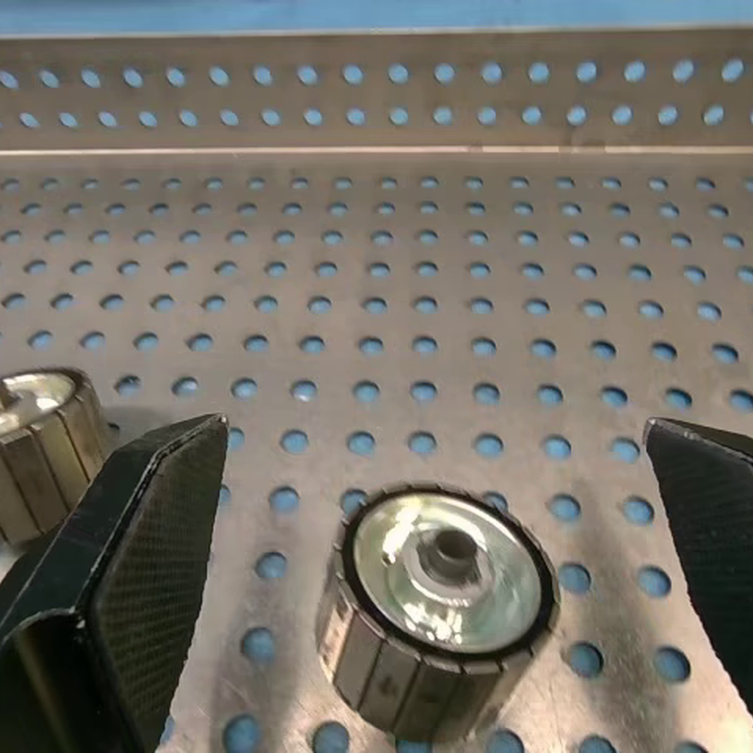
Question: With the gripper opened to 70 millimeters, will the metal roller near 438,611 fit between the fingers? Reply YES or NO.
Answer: YES

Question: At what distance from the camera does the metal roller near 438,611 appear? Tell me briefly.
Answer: Around 100 millimeters.

